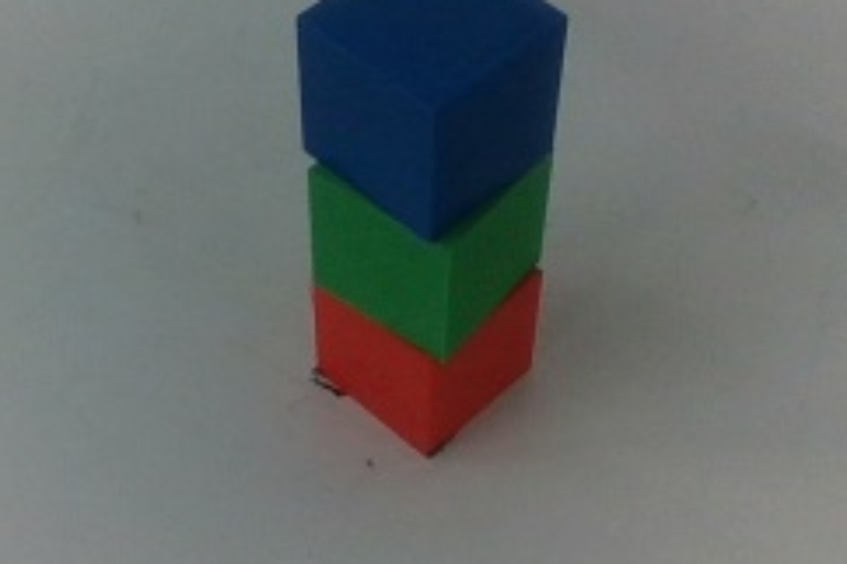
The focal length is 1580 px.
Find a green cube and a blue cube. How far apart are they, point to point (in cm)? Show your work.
Green cube: at (418, 282), depth ≈ 43.2 cm
Blue cube: at (432, 40), depth ≈ 38.9 cm
Gap across the image ≈ 6.1 cm
Depth gap = 43.2 − 38.9 = 4.3 cm
Total distance = √(gap across the image² + depth gap²) = √(6.1² + 4.3²) = 7.5 cm
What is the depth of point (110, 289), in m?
0.537
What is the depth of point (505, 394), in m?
0.504
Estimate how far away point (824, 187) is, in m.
0.557
